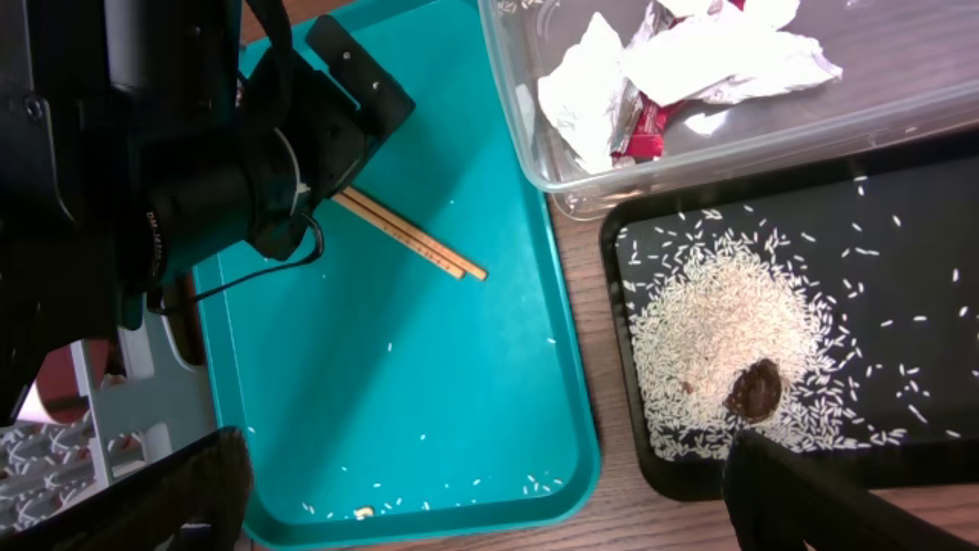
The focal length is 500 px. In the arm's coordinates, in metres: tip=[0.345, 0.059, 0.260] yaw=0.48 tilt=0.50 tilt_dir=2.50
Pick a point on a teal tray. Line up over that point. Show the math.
Teal tray: at (400, 377)
Where the gripper would land: (571, 333)
Offset right in the picture ~ -0.132 m
Offset up in the picture ~ -0.039 m
Picture right, in the arm's axes = (cos(yaw), sin(yaw)) = (cos(0.48), sin(0.48)) = (0.887, 0.462)
Picture up, in the arm's axes = (-sin(yaw), cos(yaw)) = (-0.462, 0.887)
Move = offset right * picture right + offset up * picture up = -0.132 * (0.887, 0.462) + (-0.039) * (-0.462, 0.887) = (-0.099, -0.096) m
Goal = tip + move = (0.345, 0.059) + (-0.099, -0.096) = (0.246, -0.037) m
Distance to move = sqrt((-0.099)**2 + (-0.096)**2) = 0.138 m
Lined up before the move (within 0.02 m)? 0.138 >= 0.02, so no
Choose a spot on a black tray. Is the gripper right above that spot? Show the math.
Black tray: at (915, 176)
Where the gripper would land: (571, 333)
Offset right in the picture ~ 0.208 m
Offset up in the picture ~ 0.101 m
Picture right, in the arm's axes = (cos(yaw), sin(yaw)) = (cos(0.48), sin(0.48)) = (0.887, 0.462)
Picture up, in the arm's axes = (-sin(yaw), cos(yaw)) = (-0.462, 0.887)
Move = offset right * picture right + offset up * picture up = 0.208 * (0.887, 0.462) + 0.101 * (-0.462, 0.887) = (0.138, 0.186) m
Goal = tip + move = (0.345, 0.059) + (0.138, 0.186) = (0.483, 0.245) m
Distance to move = sqrt(0.138**2 + 0.186**2) = 0.232 m
Lined up (within 0.02 m)? 0.232 >= 0.02, so no
